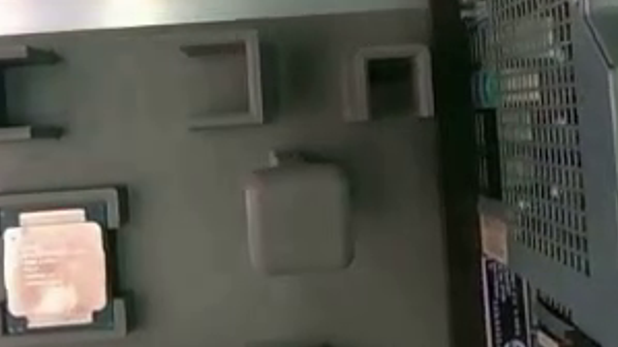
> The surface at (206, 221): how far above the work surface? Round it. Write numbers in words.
Zero centimetres
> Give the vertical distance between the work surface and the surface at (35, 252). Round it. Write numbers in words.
Two centimetres
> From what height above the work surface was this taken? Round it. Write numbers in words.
Thirty-seven centimetres
